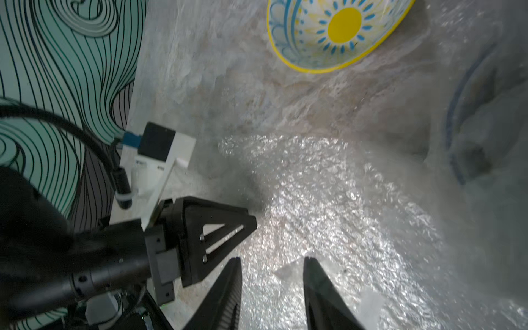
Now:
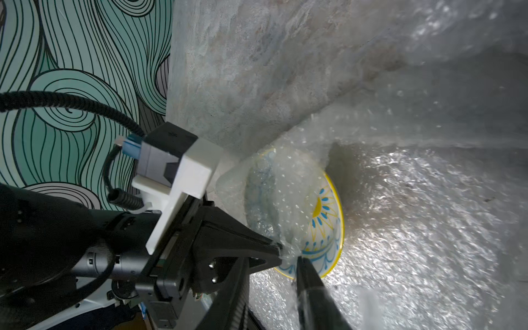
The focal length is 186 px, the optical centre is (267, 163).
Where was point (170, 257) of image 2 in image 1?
moved
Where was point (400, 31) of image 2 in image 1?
[406, 161]
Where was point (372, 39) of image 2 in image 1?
[378, 158]
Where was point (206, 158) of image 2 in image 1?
moved
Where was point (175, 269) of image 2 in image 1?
moved
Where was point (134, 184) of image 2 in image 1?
moved
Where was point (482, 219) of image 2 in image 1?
out of view
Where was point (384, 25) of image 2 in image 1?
[391, 149]
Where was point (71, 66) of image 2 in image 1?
out of view
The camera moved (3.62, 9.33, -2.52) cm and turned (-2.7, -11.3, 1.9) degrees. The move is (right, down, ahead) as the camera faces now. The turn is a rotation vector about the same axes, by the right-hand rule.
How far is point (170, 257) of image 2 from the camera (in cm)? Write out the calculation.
Match in image 1: it moved, so can't triangulate
Depth by eye ≈ 14.0 cm
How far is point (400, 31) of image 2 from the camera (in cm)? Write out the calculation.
Match in image 1: (406, 161)
Lens distortion: small, but non-square pixels can throw off triangulation
Depth by eye ≈ 16.0 cm
